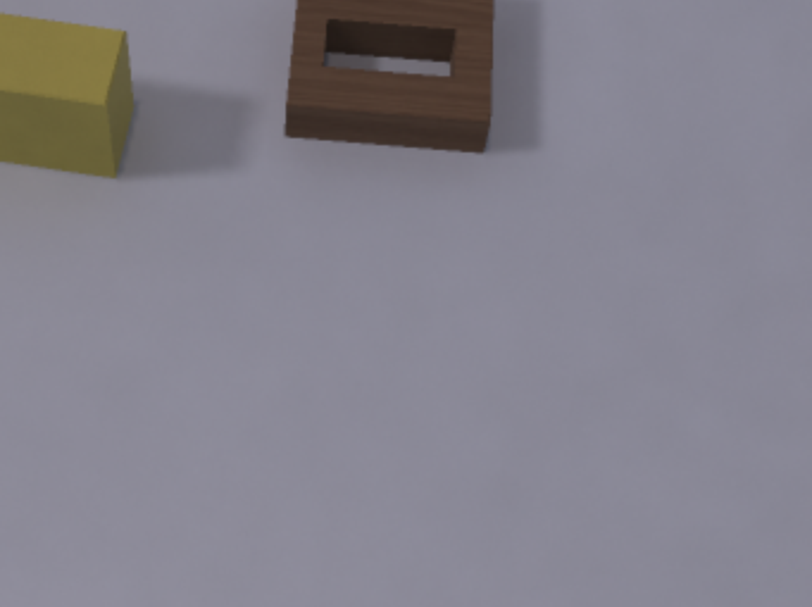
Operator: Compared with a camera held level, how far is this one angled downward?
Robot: 60 deg.
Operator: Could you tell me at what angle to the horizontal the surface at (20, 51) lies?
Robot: 0 deg.
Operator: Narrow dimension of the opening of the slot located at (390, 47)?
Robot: 22 millimetres.
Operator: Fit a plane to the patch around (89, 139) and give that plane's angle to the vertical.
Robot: 0 deg.
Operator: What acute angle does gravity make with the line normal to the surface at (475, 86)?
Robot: 0 deg.
